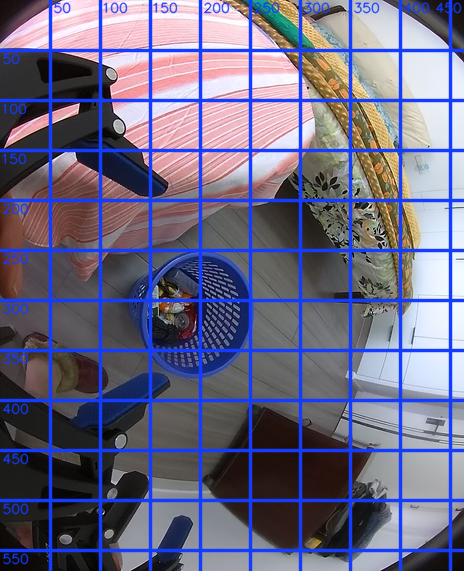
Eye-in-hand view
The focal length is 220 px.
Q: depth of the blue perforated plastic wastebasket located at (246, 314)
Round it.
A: about 50cm
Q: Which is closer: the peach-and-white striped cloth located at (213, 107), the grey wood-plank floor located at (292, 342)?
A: the peach-and-white striped cloth
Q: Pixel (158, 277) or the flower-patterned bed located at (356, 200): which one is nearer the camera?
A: pixel (158, 277)
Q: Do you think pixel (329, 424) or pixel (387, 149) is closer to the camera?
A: pixel (387, 149)
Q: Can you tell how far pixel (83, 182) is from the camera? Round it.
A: about 12cm
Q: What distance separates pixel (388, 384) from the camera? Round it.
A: about 118cm
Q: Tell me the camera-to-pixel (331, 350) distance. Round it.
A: about 126cm
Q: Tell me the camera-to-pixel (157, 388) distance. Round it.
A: about 10cm
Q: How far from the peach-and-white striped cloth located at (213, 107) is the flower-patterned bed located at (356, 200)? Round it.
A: about 63cm
